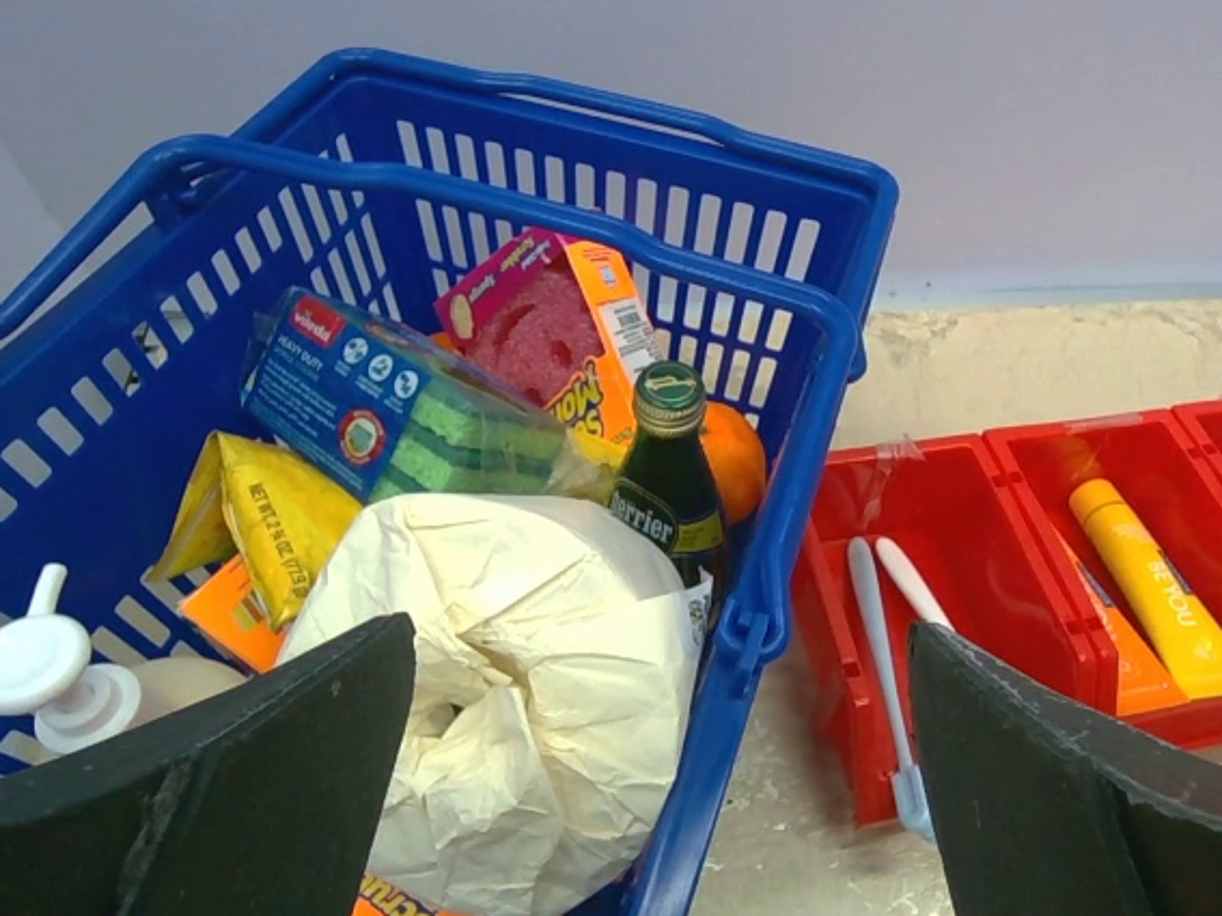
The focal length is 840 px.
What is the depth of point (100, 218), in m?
0.31
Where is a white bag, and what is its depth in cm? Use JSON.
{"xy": [557, 634], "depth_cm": 21.6}
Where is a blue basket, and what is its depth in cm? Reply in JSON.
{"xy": [117, 376], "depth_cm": 33.4}
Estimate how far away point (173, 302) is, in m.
0.36
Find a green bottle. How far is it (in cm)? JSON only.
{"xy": [662, 496], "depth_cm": 34.6}
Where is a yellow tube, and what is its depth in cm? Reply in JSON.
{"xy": [1199, 656], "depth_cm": 42.7}
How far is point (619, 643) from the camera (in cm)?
21.8
